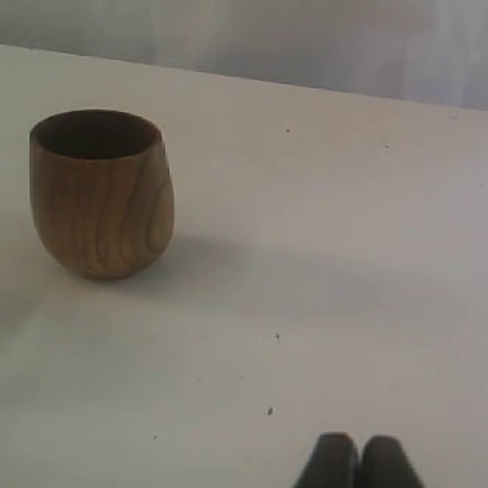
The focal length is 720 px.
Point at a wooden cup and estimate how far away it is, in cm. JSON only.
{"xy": [99, 173], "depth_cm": 36.8}
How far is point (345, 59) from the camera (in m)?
0.747
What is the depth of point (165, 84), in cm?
68.4
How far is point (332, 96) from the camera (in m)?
0.712
